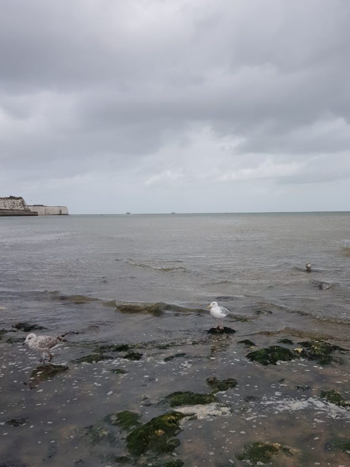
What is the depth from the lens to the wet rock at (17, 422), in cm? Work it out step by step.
Edge pixels: (5, 423), (26, 422)
True size across the view ≈ 37.2 cm
Size in the image = √((26 − 5)² + (423 − 422)²) = 21 px
Focal length ≈ 360 px
Depth = focal length × true size / size in the image = 360 × 37.2 / 21 = 637.7 cm
